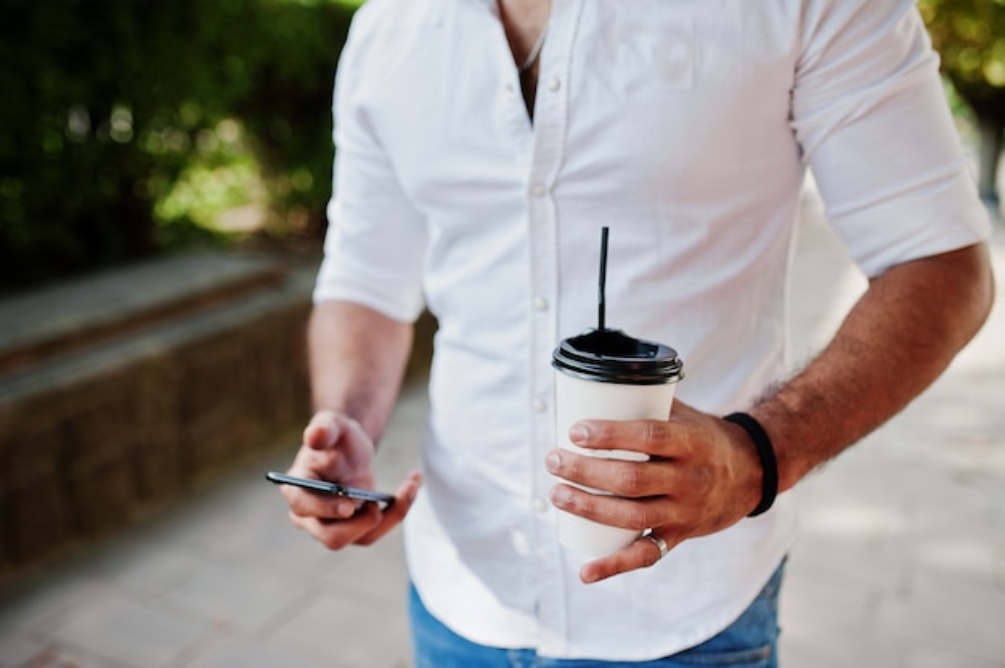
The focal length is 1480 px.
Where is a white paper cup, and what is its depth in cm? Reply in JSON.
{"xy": [609, 397], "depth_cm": 95.0}
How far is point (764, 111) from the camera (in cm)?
113.9
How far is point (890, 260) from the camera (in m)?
1.127
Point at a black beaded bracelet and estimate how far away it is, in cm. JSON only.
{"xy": [764, 460], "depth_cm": 102.2}
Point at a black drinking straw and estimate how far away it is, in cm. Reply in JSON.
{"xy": [602, 281], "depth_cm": 101.8}
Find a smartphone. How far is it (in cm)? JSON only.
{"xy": [331, 488], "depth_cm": 121.0}
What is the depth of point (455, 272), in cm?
129.1
